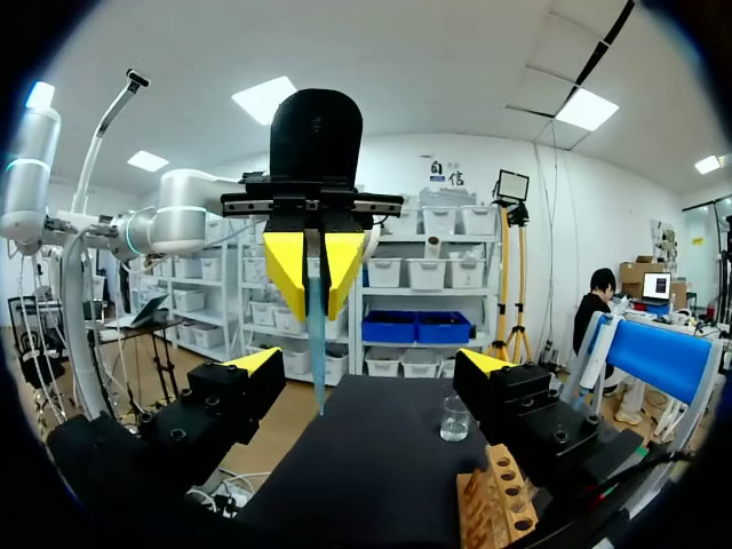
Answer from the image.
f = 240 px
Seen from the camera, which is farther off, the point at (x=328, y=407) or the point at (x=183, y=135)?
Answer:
The point at (x=183, y=135).
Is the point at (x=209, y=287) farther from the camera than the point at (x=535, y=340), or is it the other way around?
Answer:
The point at (x=209, y=287).
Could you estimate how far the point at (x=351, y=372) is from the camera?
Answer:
1.93 m.
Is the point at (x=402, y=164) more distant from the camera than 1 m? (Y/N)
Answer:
Y.
